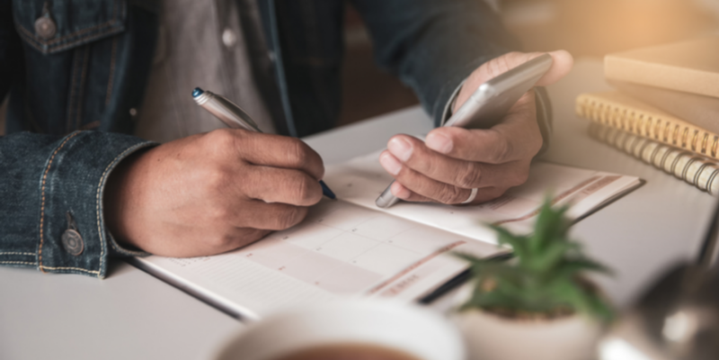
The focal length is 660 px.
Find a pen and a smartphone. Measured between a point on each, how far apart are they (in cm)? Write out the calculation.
Pen: at (235, 118), depth ~ 45.7 cm
Smartphone: at (490, 104), depth ~ 42.4 cm
Gap in the image plane ~ 16.9 cm
Depth gap = 45.7 - 42.4 = 3.3 cm
Straight-line distance = sqrt(gap in the image plane**2 + depth gap**2) = sqrt(16.9**2 + 3.3**2) = 17.2 cm
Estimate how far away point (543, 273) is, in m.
0.262
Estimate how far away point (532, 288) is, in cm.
26.4
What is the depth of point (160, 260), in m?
0.437
